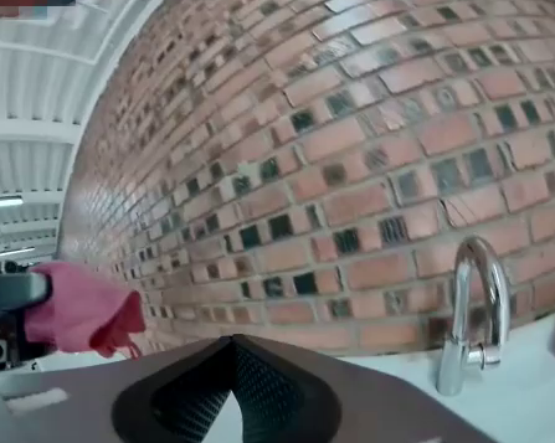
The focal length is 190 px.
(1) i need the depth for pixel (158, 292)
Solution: ~23.4 inches
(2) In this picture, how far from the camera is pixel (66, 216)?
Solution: ~62.3 inches
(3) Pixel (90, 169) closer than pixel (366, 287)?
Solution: no
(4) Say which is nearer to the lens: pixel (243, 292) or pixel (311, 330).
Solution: pixel (311, 330)
